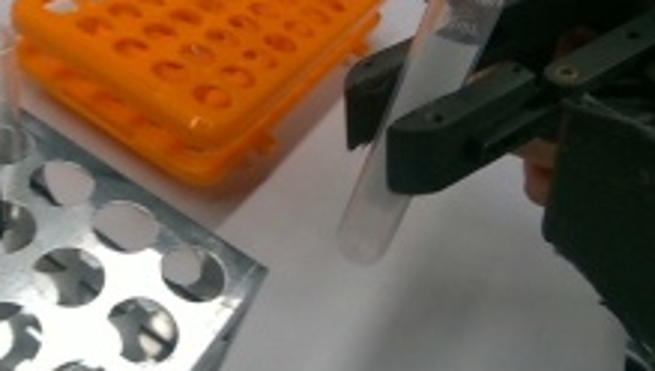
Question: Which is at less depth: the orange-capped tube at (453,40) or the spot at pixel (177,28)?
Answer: Going with the orange-capped tube at (453,40).

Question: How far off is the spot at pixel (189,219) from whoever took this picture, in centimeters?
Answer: The spot at pixel (189,219) sits about 19.0 cm away.

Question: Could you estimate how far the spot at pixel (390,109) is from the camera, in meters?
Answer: The depth is 0.170 m.

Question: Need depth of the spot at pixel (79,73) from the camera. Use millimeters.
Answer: I'd estimate 275 mm.

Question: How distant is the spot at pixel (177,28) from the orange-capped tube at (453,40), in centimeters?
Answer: Approximately 18.4 cm.

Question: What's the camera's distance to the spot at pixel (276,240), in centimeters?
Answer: Maybe 30.0 cm.

